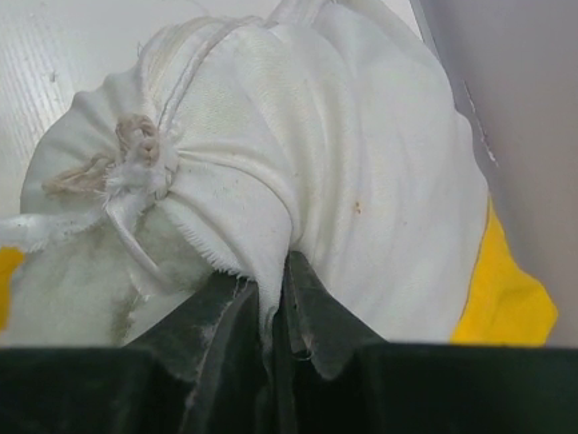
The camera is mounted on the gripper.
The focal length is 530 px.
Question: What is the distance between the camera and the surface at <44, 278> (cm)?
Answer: Roughly 13.3 cm from the viewpoint.

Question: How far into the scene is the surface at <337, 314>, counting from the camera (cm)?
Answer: It's 9.5 cm away.

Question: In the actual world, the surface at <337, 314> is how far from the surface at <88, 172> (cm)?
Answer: About 7.3 cm, straight-line.

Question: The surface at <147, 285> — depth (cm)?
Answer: The camera is 12.0 cm from the surface at <147, 285>.

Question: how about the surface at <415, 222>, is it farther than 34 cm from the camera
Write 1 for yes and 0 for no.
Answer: 0

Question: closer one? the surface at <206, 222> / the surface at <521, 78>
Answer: It's the surface at <206, 222>.

